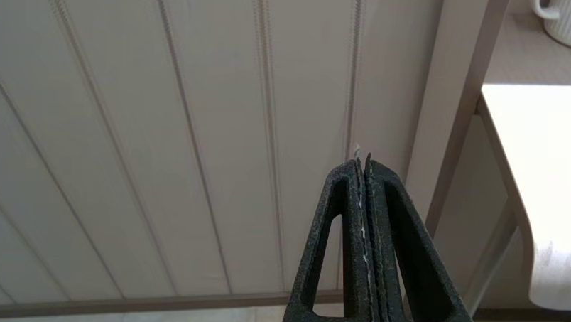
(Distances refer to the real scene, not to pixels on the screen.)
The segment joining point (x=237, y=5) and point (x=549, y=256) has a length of 461 mm.
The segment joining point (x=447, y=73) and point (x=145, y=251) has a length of 748 mm.
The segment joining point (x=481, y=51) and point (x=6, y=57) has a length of 615 mm.
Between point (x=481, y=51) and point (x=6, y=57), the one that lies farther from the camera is point (x=6, y=57).
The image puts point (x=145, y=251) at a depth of 1014 mm.
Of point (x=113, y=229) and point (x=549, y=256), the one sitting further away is point (x=113, y=229).
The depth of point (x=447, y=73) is 544 mm.
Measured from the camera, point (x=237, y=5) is 601 mm away.
